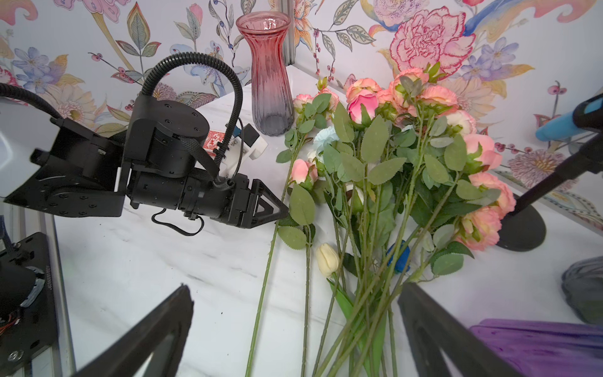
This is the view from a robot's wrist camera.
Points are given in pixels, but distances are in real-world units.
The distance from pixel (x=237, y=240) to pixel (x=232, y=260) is 33 mm.
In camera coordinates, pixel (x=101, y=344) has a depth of 287 mm.
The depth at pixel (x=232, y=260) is 347 mm.
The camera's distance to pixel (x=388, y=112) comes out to 441 mm.
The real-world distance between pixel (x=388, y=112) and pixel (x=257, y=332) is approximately 439 mm.
